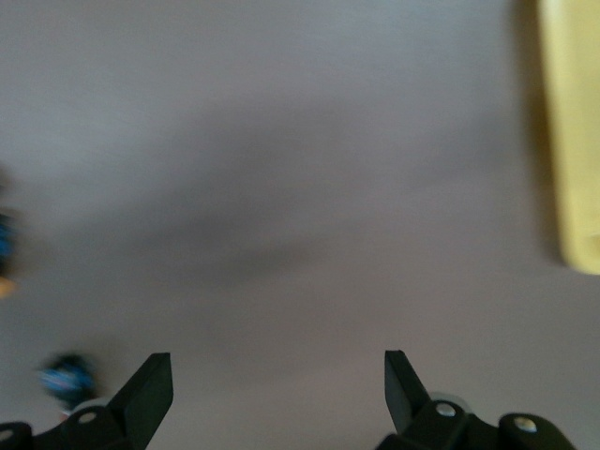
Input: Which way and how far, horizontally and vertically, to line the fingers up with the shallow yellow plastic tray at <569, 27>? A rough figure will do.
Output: right 8 inches, up 8 inches
